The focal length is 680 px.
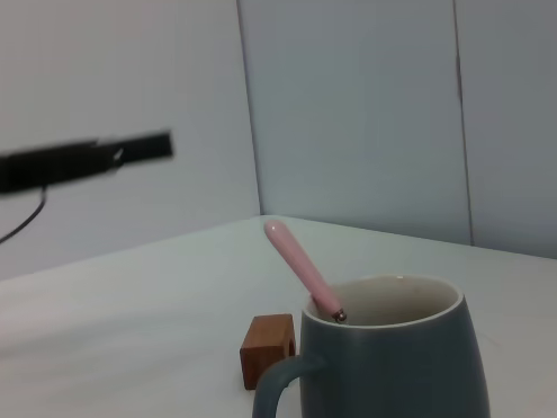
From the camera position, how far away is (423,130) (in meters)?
0.789

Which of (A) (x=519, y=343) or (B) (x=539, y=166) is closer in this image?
(A) (x=519, y=343)

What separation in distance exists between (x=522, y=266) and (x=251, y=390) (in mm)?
331

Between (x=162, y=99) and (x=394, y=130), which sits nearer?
(x=394, y=130)

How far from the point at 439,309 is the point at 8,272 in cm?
66.2

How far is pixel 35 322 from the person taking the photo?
0.672m

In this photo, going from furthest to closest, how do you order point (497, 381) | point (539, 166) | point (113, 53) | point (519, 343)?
1. point (113, 53)
2. point (539, 166)
3. point (519, 343)
4. point (497, 381)

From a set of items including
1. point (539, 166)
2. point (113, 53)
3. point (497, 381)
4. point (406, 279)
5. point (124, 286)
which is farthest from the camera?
point (113, 53)

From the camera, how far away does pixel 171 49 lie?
94.4 cm

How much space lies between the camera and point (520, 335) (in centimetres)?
50.1

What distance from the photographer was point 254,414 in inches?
12.08

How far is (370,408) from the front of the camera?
304mm

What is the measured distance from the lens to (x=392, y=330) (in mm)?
299

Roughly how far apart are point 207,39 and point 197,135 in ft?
0.448

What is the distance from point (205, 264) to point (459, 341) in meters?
0.533

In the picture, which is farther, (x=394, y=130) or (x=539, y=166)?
(x=394, y=130)

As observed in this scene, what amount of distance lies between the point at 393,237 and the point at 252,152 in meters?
0.301

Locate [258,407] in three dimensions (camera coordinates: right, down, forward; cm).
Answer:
(-0.9, 8.8, 30.5)

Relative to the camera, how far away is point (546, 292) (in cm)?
58.4

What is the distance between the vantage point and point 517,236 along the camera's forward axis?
28.48 inches

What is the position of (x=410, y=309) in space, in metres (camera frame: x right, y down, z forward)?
(0.070, 0.053, 0.360)

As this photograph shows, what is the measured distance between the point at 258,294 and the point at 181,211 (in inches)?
13.56

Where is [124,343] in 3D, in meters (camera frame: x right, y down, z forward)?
(-0.131, 0.114, 0.585)
